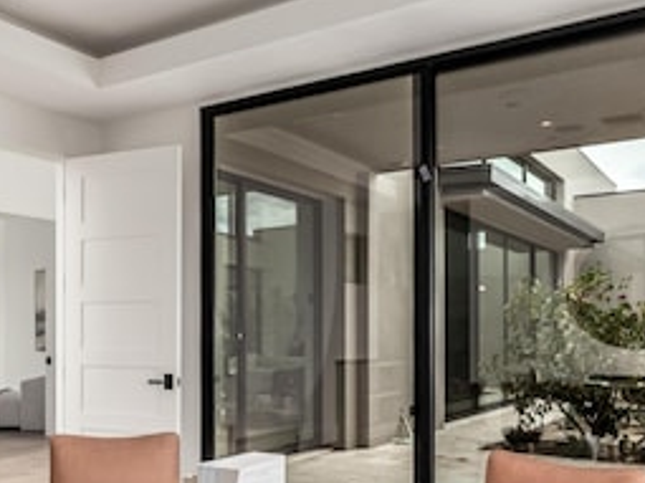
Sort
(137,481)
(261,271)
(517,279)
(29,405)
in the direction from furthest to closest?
(29,405), (261,271), (517,279), (137,481)

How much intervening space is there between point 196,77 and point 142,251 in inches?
40.6

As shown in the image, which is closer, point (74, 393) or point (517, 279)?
point (517, 279)

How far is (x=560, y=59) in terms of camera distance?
12.7ft

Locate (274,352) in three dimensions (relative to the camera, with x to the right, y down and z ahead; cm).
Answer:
(-28, 64, 453)

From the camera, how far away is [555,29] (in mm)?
3854

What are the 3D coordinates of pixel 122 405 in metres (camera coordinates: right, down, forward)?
(-1.20, 0.98, 4.59)

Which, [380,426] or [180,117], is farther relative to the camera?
[180,117]

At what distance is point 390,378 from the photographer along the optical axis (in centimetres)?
414

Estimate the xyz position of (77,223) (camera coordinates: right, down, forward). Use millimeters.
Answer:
(-1543, -108, 4892)

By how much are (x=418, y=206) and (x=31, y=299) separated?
262 inches

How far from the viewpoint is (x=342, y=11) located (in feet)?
12.4

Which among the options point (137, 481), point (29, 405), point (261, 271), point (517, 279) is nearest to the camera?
point (137, 481)

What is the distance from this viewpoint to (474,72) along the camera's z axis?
4.07 m

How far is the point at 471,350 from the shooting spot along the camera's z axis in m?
3.94

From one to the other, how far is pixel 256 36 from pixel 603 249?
6.13ft

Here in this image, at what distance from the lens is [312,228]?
14.7ft

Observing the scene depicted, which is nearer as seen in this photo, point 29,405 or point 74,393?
point 74,393

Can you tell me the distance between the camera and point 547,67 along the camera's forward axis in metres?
3.90

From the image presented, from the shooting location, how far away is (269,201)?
4650 millimetres

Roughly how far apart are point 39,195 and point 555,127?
17.6 ft

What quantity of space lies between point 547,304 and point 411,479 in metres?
1.10

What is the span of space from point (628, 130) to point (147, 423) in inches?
113
